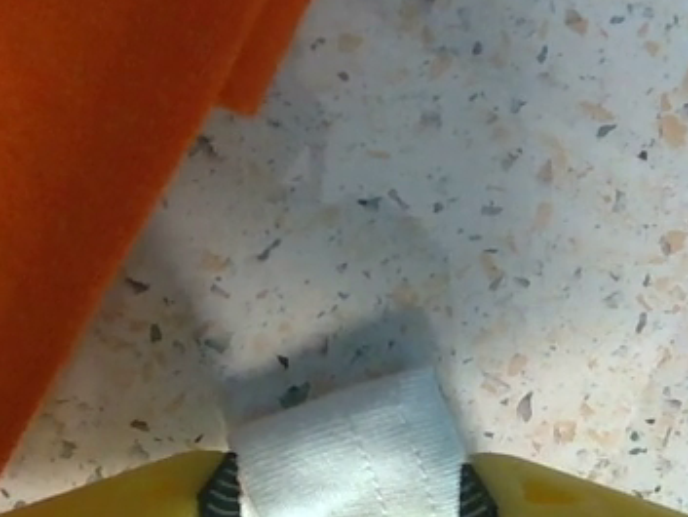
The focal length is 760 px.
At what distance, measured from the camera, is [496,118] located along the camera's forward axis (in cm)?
9.7

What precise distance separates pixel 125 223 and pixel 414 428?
0.051 m

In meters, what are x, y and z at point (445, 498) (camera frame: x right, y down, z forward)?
(0.014, 0.033, 0.108)

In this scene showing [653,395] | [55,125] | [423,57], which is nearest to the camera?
[55,125]

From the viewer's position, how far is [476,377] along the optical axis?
10.7 centimetres

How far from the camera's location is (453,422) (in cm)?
10.7

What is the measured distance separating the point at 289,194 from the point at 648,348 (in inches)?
2.28

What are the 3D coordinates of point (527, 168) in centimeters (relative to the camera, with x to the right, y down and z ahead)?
(2.4, -1.2, 10.0)

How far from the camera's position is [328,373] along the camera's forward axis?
0.335ft

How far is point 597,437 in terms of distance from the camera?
0.374ft

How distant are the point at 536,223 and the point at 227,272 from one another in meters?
0.042

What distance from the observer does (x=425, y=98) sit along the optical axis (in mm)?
95

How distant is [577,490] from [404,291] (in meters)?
0.033

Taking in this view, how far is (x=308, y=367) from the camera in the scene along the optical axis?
101 mm

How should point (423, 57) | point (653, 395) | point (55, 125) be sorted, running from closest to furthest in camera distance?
point (55, 125) < point (423, 57) < point (653, 395)

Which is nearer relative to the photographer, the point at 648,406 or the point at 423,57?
the point at 423,57

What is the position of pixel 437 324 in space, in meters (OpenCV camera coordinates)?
(0.013, 0.009, 0.104)

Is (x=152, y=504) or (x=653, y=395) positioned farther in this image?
(x=653, y=395)

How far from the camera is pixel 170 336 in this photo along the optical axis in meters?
0.096

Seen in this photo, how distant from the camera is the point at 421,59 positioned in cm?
9.3

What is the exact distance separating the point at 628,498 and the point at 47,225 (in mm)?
63

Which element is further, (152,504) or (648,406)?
(648,406)

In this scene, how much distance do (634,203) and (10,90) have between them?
0.080 metres
